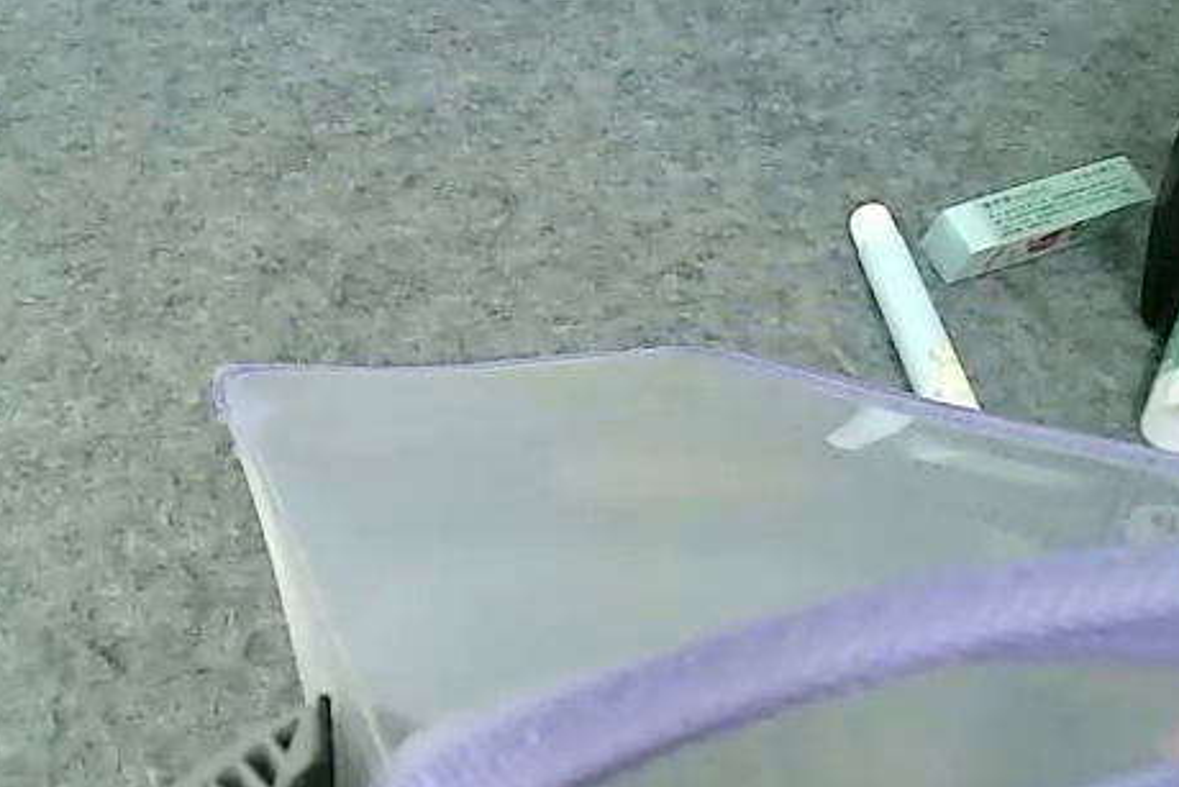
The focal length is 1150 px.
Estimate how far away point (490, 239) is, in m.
0.33
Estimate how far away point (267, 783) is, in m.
0.12
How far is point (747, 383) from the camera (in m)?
0.30
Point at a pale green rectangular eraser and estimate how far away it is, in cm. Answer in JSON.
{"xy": [1016, 224], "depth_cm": 31.3}
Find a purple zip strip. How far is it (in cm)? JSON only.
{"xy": [465, 785], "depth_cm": 10.3}
